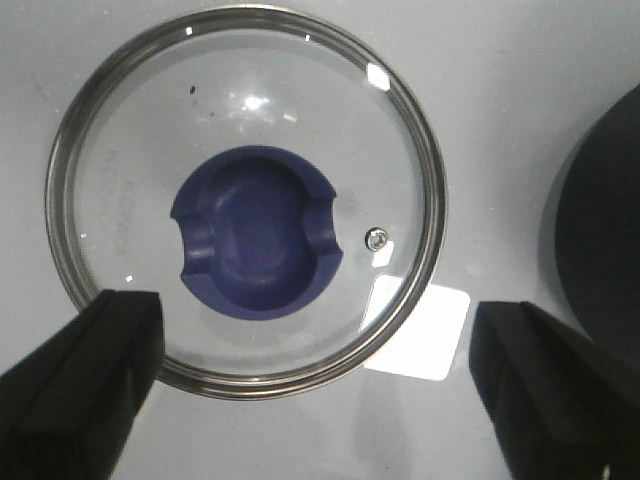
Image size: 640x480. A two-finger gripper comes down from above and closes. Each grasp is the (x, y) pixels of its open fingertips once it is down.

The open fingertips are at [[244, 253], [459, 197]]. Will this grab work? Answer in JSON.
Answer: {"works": false, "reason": "finger_hits_object"}

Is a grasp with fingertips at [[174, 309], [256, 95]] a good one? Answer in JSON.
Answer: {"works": true}

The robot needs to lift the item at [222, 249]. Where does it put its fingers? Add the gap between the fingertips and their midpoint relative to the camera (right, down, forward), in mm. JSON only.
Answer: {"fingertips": [[155, 221], [359, 218]], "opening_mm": 79, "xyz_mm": [-23, 0, 192]}

